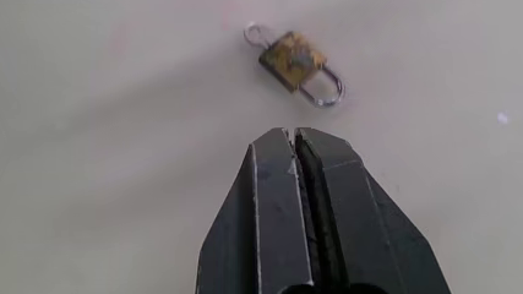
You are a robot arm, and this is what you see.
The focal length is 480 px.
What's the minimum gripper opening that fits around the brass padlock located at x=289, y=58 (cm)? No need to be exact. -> 2 cm
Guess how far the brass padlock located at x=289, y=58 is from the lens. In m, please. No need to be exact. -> 0.22 m
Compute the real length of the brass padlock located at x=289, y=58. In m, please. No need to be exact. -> 0.06 m
